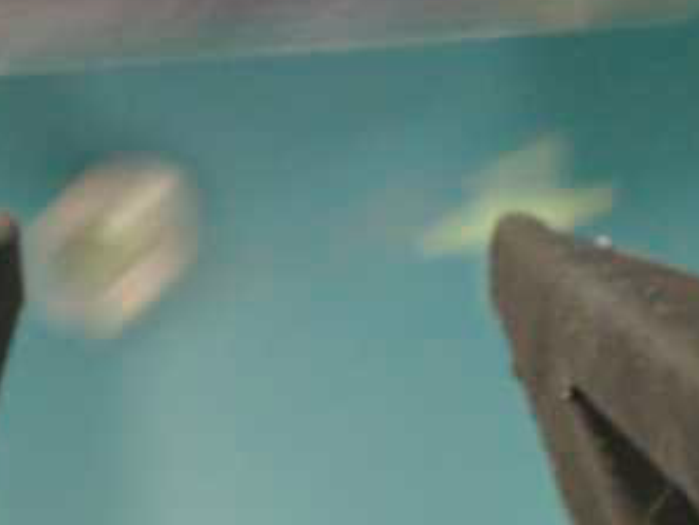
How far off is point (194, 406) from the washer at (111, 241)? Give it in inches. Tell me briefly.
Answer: Looks like 1.2in.
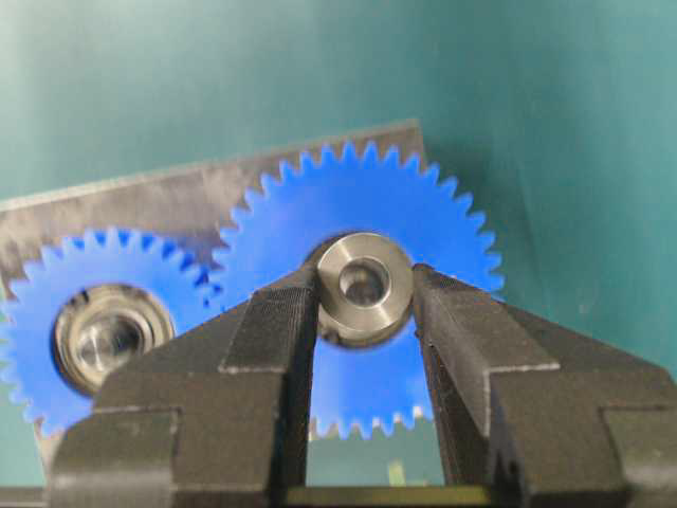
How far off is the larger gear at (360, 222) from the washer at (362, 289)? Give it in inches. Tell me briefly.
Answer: Looks like 1.6in.
